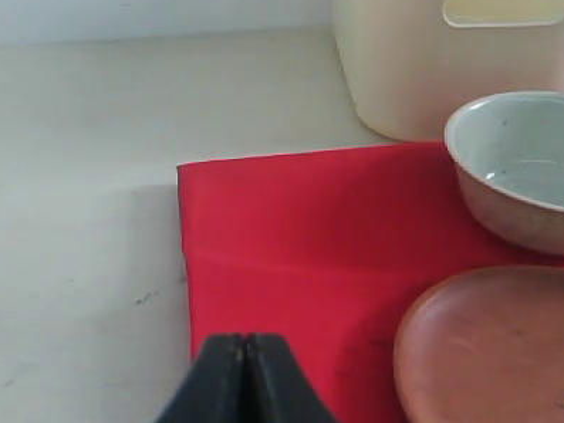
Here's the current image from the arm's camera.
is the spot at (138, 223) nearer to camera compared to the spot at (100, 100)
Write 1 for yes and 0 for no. 1
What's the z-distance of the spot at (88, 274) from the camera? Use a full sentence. The camera sees the spot at (88, 274) at a depth of 38.8 cm.
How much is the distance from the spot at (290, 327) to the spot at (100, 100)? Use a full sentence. The distance from the spot at (290, 327) to the spot at (100, 100) is 29.8 cm.
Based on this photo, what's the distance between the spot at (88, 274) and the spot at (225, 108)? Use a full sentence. Measured point to point, the spot at (88, 274) and the spot at (225, 108) are 20.5 cm apart.
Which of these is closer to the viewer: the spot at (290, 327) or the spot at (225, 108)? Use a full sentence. Of the two, the spot at (290, 327) and the spot at (225, 108), the one nearest the camera is the spot at (290, 327).
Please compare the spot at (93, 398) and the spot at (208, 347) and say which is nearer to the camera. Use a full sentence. Of the spot at (93, 398) and the spot at (208, 347), the lower depth value goes to the spot at (208, 347).
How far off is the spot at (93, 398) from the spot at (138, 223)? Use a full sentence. The straight-line distance between the spot at (138, 223) and the spot at (93, 398) is 13.1 cm.
